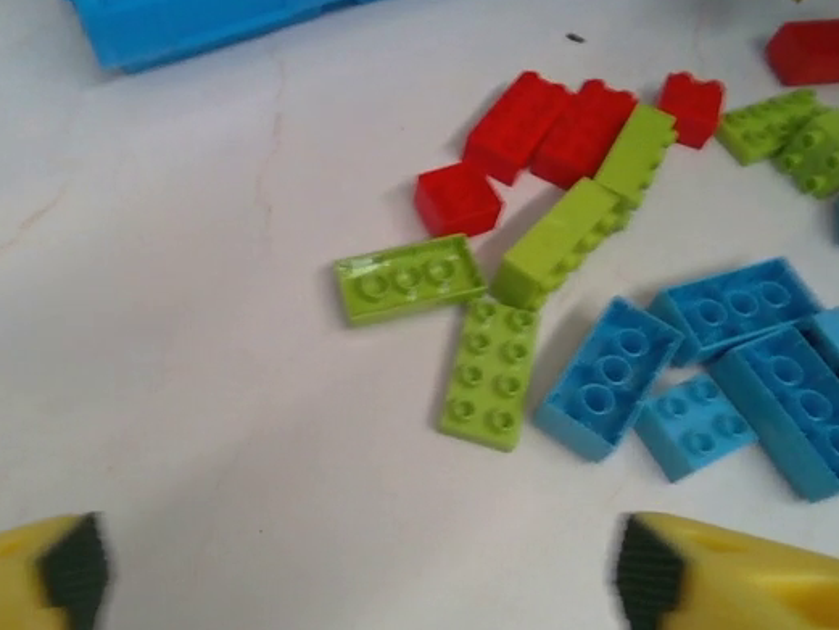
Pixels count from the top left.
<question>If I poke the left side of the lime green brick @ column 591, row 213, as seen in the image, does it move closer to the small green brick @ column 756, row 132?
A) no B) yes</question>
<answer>B</answer>
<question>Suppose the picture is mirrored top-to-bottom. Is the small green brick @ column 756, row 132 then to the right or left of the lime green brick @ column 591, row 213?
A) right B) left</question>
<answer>A</answer>
